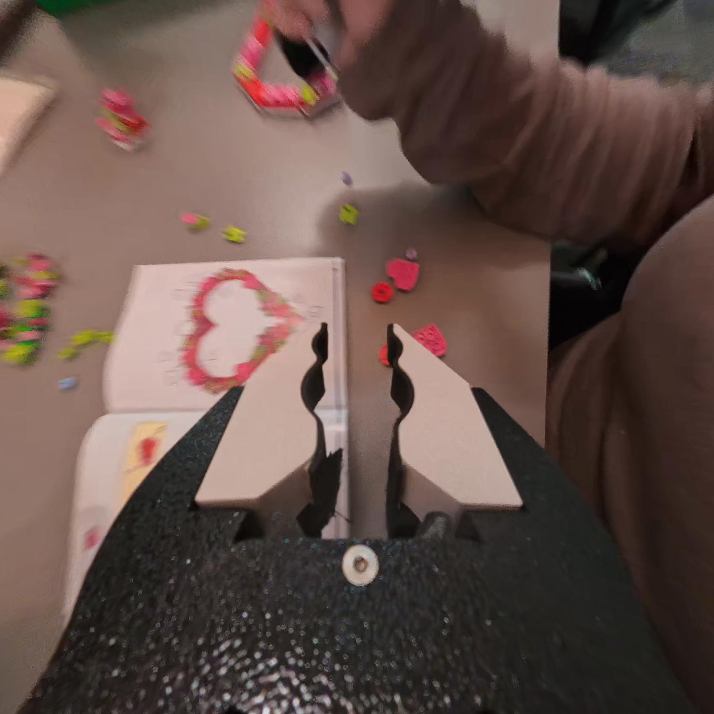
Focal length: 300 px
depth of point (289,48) 7.4 in
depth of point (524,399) 8.4 in
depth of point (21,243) 10.1 in
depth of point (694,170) 8.1 in
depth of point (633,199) 8.5 in
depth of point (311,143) 11.0 in
